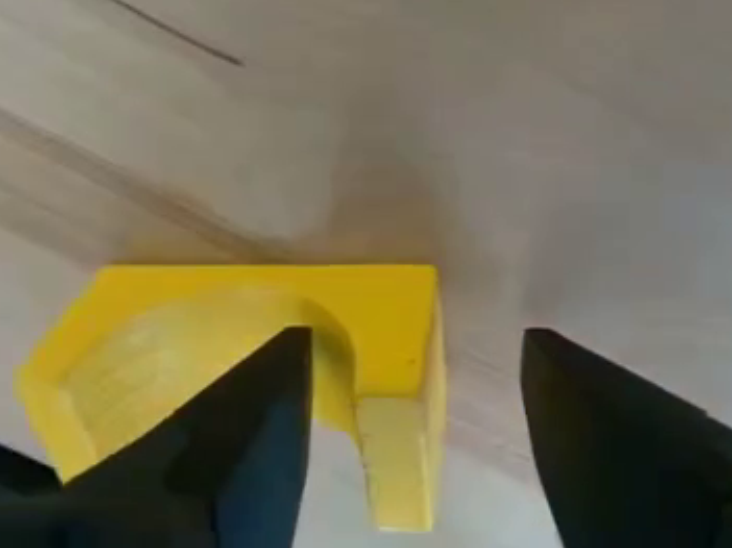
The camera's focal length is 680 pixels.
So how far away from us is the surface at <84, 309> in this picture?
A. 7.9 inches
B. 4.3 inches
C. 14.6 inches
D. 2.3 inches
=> B. 4.3 inches
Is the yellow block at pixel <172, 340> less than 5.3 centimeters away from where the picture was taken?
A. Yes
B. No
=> B. No
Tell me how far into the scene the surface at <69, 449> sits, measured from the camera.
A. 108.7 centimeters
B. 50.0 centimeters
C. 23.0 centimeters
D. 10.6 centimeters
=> D. 10.6 centimeters
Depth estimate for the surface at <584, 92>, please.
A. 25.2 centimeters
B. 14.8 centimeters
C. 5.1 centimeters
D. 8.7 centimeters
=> D. 8.7 centimeters
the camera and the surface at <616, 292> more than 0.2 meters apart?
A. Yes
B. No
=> B. No
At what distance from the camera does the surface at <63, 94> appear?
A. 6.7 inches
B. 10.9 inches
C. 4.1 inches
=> C. 4.1 inches
